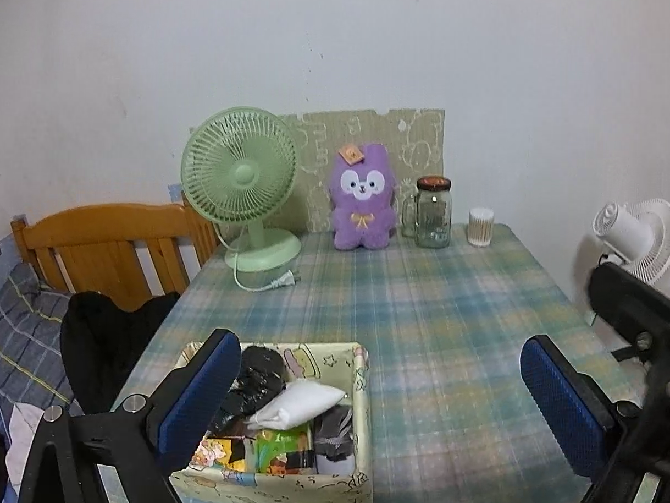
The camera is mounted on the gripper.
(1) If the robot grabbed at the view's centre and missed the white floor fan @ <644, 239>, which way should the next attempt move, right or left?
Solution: right
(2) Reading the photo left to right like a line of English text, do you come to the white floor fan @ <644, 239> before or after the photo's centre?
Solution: after
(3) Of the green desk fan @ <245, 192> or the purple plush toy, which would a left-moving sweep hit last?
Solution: the green desk fan
